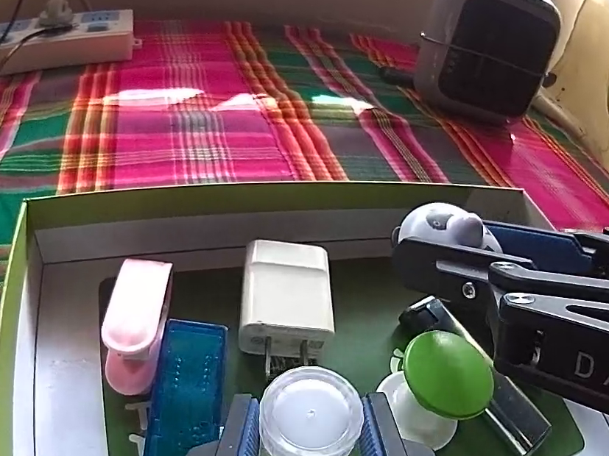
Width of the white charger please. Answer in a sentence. Width-wise, the white charger comes in at 32 mm.
